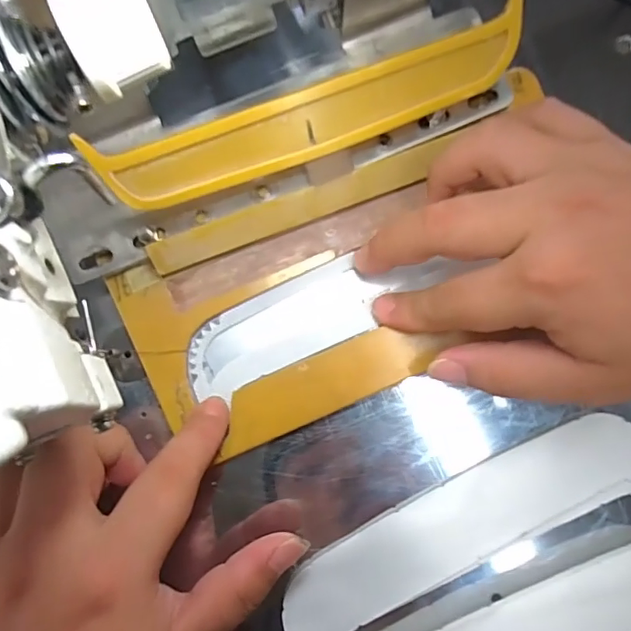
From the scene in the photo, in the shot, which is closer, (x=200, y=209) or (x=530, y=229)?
(x=530, y=229)

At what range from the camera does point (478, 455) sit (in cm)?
24.3

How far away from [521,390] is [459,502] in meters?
0.07

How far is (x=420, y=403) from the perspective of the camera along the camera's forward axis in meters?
0.25

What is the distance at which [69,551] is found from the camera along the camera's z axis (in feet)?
0.58

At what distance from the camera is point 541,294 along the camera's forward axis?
0.580 feet

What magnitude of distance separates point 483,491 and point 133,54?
225 mm

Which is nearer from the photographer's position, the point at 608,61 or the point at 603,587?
the point at 603,587

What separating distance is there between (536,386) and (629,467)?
88mm

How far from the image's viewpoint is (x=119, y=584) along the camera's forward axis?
0.18 metres

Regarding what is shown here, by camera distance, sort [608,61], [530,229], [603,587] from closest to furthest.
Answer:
[530,229], [603,587], [608,61]

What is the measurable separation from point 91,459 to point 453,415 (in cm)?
16.1

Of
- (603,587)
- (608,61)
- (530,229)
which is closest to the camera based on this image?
(530,229)

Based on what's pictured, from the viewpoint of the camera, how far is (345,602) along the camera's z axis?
0.762 feet

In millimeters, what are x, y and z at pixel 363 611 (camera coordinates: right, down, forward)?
(23, 141, 232)

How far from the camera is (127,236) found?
23.9cm

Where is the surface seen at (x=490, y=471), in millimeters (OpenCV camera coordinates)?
(86, 77, 243)

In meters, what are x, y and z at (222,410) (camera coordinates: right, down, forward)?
(-0.043, 0.045, 0.237)

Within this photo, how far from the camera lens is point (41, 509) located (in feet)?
0.60

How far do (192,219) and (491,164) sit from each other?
0.425 ft

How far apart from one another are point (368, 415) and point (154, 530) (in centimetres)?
10.7

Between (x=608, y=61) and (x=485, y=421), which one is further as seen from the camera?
(x=608, y=61)

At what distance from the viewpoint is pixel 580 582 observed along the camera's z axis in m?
0.22
